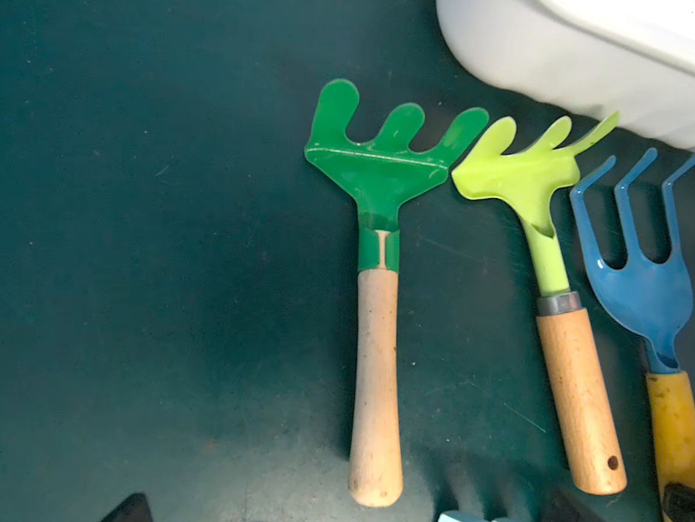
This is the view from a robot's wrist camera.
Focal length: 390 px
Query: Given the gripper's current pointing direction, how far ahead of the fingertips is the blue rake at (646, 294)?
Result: 4.5 inches
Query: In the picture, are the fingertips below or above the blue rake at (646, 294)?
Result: below
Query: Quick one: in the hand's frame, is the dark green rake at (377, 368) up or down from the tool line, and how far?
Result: 0.9 inches down
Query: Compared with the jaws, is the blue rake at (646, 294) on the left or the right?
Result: right
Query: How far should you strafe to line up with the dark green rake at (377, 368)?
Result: 0.4 inches right
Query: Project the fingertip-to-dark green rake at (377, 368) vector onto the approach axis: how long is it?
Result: 2.4 inches
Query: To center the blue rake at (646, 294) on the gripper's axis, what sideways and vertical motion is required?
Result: 6.2 inches right; 0.9 inches down
